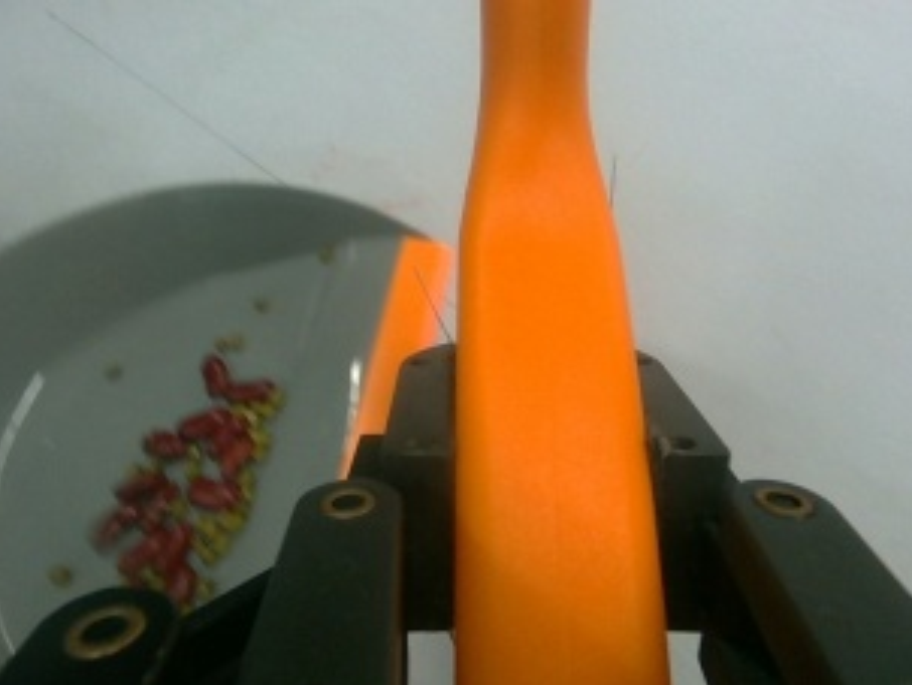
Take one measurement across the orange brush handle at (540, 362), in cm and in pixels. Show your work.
Physical size ≈ 2.3 cm
Edges: (457, 362), (635, 362)
Size in pixels = 635 - 457 = 178 px
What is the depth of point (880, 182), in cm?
21.6
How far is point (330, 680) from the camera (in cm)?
4.8
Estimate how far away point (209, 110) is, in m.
0.28
